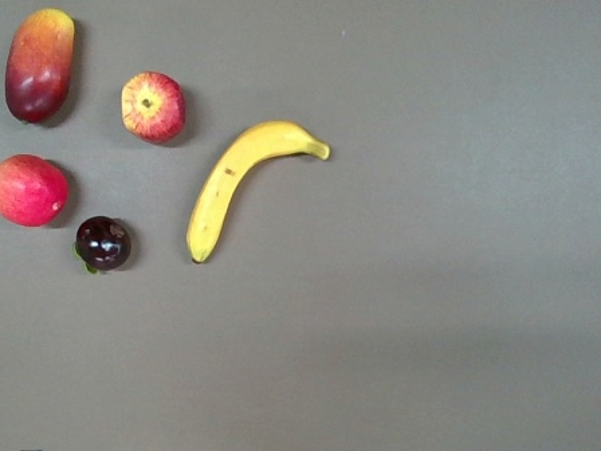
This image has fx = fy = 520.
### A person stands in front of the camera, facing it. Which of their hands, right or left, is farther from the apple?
Left.

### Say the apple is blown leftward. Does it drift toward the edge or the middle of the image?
The edge.

